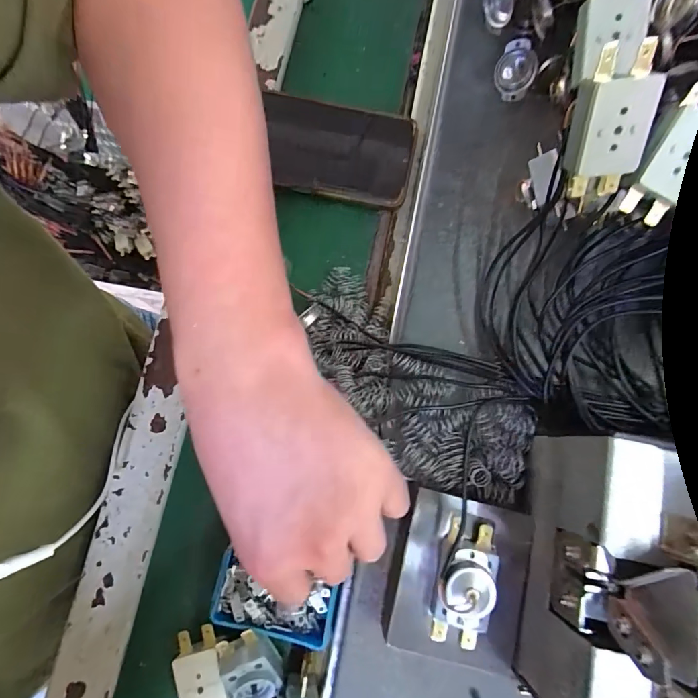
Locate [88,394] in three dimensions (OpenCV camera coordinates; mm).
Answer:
(-183, 32, 290)

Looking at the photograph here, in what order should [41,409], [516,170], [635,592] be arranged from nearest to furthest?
[635,592], [41,409], [516,170]

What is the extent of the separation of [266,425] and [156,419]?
0.512 feet

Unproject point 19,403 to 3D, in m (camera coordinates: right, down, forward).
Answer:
(-0.194, 0.032, 0.244)

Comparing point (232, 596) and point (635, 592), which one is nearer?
point (635, 592)

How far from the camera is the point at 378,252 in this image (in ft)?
1.044

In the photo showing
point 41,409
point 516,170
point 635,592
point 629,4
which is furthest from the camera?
point 516,170

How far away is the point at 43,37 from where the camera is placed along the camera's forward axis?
172 millimetres

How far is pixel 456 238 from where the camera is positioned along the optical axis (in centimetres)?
28.5

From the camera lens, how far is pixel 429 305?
0.906ft

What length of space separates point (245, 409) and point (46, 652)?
27.8cm

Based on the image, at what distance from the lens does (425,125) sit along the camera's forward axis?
32.3cm

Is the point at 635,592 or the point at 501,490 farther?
the point at 501,490

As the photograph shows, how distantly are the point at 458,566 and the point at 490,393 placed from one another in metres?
0.100

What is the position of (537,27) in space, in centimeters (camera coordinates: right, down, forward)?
(13.7, -23.3, 30.0)

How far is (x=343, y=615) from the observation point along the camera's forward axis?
0.790 ft

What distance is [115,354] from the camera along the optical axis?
31.5 cm

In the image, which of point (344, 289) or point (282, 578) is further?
point (344, 289)

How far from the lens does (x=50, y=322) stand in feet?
0.868

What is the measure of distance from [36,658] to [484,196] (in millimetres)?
441

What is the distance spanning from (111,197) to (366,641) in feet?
2.838

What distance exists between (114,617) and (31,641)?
63mm

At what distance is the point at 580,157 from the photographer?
0.192 metres
